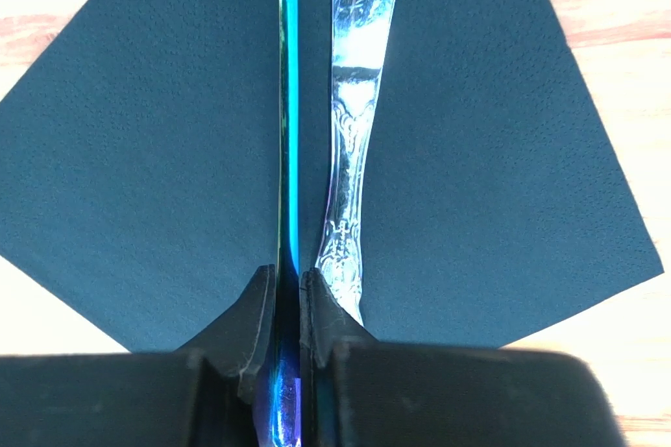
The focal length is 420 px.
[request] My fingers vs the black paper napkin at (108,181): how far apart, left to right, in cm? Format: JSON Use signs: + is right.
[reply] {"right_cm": -6.2}
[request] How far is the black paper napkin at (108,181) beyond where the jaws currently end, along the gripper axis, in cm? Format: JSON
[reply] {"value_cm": 2.5}
